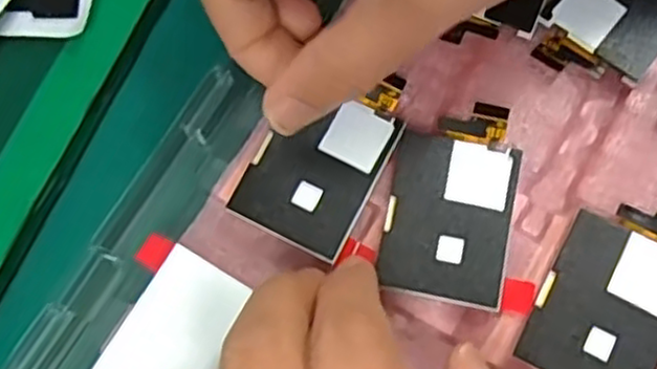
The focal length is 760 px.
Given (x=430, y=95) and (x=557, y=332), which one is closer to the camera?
(x=557, y=332)

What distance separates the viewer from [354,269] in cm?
20.4

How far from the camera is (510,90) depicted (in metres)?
0.227

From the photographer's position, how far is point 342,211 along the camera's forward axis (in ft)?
0.712

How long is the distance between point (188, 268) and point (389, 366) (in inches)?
3.06

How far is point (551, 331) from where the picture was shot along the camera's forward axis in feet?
0.674

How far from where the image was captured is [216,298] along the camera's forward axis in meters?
0.211

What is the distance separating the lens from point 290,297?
0.609 ft

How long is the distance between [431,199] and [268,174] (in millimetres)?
48

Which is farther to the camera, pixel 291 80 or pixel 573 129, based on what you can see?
pixel 573 129

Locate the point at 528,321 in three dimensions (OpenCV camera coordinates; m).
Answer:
(0.055, 0.037, 0.207)

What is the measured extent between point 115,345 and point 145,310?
0.040ft

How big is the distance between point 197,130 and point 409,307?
86 millimetres

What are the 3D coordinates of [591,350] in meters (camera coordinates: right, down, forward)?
(0.071, 0.045, 0.203)

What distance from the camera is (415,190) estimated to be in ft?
0.713

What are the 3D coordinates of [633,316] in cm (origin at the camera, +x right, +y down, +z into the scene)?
(8.2, 3.6, 20.4)

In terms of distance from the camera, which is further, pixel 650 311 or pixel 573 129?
pixel 573 129

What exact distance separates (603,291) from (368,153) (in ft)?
0.249

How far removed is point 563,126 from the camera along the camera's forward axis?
0.740 ft

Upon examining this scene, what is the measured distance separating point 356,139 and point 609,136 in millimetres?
75

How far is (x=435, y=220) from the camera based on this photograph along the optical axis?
21.4 cm
